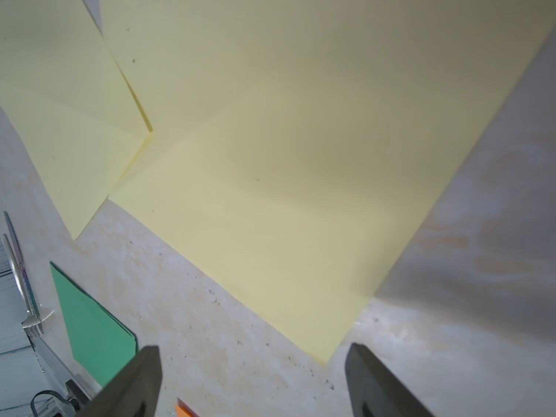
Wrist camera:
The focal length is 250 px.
Q1. Hey, is the sheet at (50,72) within 4.2 in of your fingertips right now?
A1. No.

Q2. Current distance from fingertips to the green paper at (104,344)?
A2. 13.1 in.

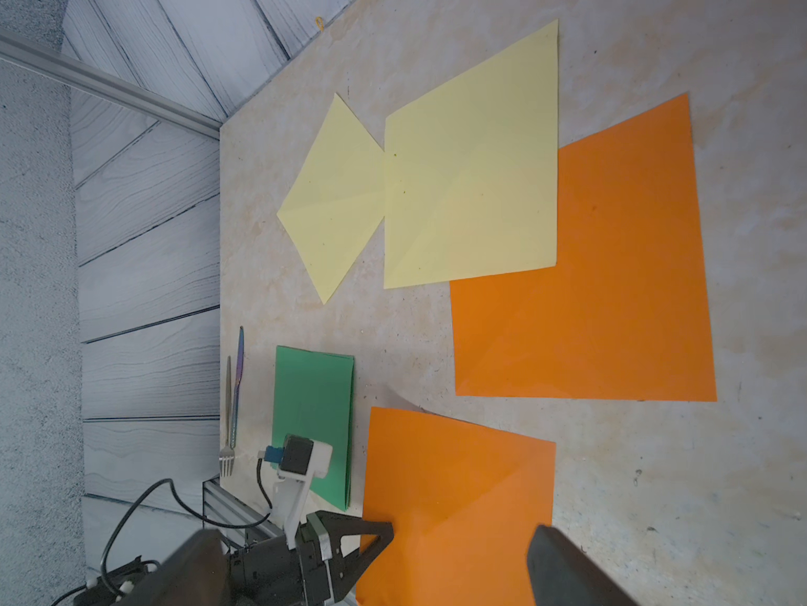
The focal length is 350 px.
Q3. Hey, is the orange paper at (597,326) within 20 in of your fingertips right now?
A3. Yes.

Q4. Current distance from fingertips to the sheet at (471,140)?
A4. 13.7 in.

